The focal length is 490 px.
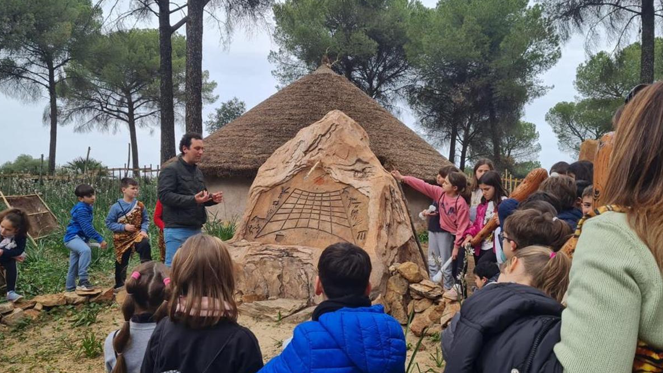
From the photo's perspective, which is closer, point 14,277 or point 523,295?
point 523,295

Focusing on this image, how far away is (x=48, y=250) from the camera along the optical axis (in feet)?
23.0

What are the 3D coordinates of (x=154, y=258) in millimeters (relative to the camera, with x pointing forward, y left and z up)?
(6925, 2519, -1021)

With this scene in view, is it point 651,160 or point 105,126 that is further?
point 105,126

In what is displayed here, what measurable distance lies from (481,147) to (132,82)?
14793 millimetres

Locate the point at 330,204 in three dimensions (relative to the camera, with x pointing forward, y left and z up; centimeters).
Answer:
(459, 1, -17)

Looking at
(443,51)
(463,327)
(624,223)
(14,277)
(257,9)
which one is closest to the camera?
(624,223)

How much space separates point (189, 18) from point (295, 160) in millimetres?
5459

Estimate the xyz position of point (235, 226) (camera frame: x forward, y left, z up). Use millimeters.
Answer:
(7687, 1516, -635)

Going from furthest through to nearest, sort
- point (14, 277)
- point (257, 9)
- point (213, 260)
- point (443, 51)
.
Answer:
point (443, 51), point (257, 9), point (14, 277), point (213, 260)

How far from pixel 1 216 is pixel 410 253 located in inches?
150

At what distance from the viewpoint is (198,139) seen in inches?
167

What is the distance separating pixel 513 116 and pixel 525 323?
731 inches

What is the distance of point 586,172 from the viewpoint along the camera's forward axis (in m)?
3.87

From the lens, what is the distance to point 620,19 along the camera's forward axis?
33.2 ft

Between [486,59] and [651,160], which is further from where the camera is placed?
[486,59]

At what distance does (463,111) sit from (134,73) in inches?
533

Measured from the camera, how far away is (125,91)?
20.4 m

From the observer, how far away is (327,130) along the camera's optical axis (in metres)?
5.02

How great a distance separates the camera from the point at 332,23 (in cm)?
1952

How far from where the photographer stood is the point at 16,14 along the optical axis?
15.3 m

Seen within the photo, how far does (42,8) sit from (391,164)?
13778mm

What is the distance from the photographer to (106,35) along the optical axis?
10.9 m
